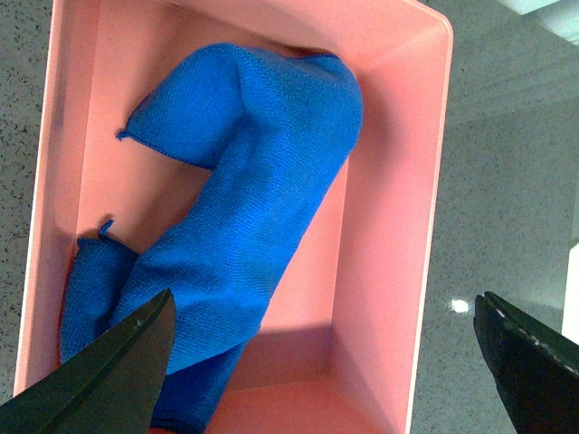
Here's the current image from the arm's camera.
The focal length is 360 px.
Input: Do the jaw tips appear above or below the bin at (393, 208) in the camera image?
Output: Below.
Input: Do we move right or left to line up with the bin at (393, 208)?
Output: Right.
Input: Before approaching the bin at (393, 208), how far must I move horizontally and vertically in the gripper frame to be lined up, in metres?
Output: Right by 0.077 m / down by 0.071 m.
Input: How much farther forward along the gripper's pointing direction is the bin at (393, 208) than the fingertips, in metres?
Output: 0.189 m.
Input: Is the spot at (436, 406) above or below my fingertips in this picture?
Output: Below.
